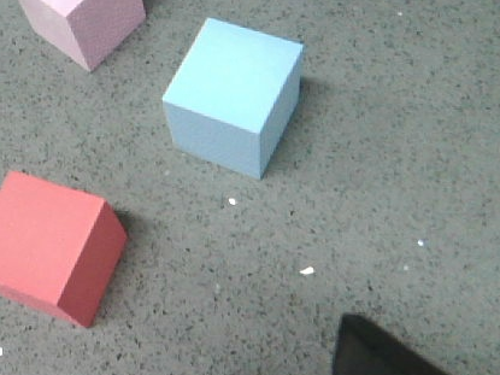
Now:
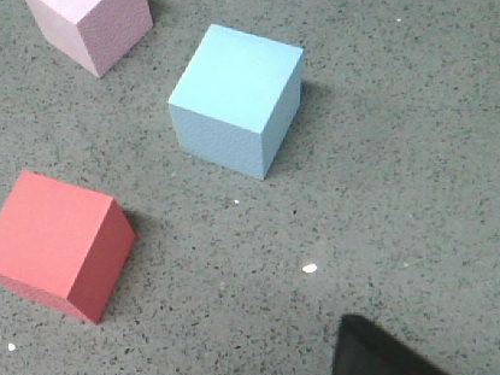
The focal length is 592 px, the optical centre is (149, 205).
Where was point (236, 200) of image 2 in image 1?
[232, 200]
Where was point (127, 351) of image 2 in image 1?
[119, 356]
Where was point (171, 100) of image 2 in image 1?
[165, 97]
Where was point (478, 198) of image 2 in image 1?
[480, 199]
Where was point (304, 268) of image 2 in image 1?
[301, 271]
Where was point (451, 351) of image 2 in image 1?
[451, 357]
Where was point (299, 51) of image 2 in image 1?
[298, 47]
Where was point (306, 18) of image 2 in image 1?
[305, 11]
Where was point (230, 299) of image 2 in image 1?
[225, 303]
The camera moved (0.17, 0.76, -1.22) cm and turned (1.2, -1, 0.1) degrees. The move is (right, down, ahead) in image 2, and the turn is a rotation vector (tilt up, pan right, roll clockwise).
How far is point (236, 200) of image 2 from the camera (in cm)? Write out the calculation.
Match in image 1: (232, 200)
Lens distortion: small
Without the rotation = (232, 200) rotated by (-1.2, 1, -0.1) degrees = (243, 212)
Disparity in y = 212 - 200 = 12 px
Pixels from centre = 212 - 205 = 7 px
Depth = (focal length * move down - pixels from centre * move ahead) / disparity = (592 * 0.76 - 7 * (-1.22)) / 12 = (449.92 - (-8.54)) / 12 = 458.46 / 12 = 38.2 cm
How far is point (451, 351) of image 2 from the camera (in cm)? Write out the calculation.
Match in image 1: (451, 357)
Lens distortion: small
Without the rotation = (451, 357) rotated by (-1.2, 1, -0.1) degrees = (466, 371)
Disparity in y = 371 - 351 = 20 px
Pixels from centre = 371 - 205 = 166 px
Depth = (focal length * move down - pixels from centre * move ahead) / disparity = (592 * 0.76 - 166 * (-1.22)) / 20 = (449.92 - (-202.52)) / 20 = 652.44 / 20 = 32.6 cm
